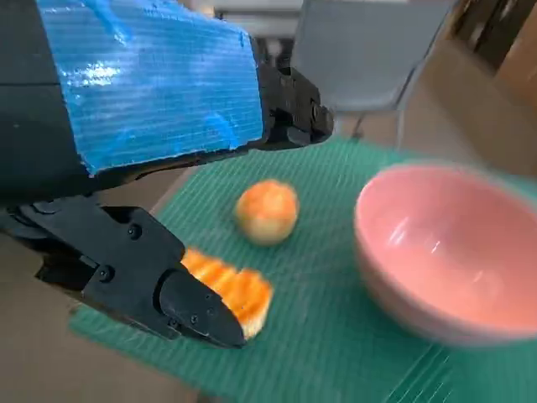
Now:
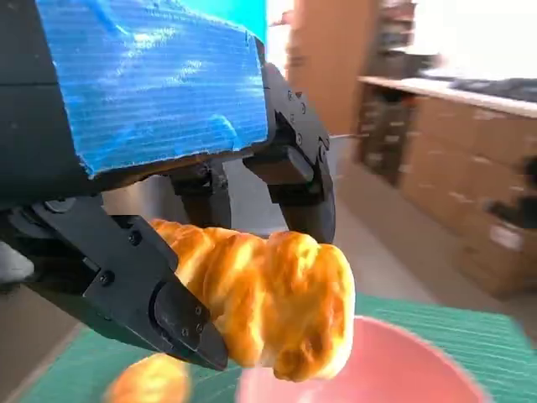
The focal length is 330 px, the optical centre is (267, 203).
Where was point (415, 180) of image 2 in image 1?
[522, 65]
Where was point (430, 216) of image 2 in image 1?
[526, 110]
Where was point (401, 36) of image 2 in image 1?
out of view
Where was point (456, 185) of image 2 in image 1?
out of view
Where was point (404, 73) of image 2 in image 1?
out of view
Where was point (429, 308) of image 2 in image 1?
[516, 185]
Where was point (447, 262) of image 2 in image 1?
[530, 162]
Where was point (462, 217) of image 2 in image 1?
out of view
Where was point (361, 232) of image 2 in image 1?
[439, 120]
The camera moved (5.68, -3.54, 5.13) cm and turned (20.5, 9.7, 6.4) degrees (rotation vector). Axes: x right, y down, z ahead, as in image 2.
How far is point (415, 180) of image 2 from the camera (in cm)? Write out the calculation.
In image 1: (522, 65)
Lens distortion: small
With the camera's turn undone = (522, 65) rotated by (-20.5, -9.7, -6.4) degrees = (419, 178)
Parallax in x = 419 - 415 = 4 px, too small to triangulate
Estimated depth ~ 268.6 cm
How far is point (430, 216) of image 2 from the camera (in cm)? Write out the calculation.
In image 1: (526, 110)
Lens distortion: small
With the camera's turn undone = (526, 110) rotated by (-20.5, -9.7, -6.4) degrees = (433, 212)
Parallax in y = 212 - 216 = -4 px, too small to triangulate
Estimated depth ~ 253.1 cm
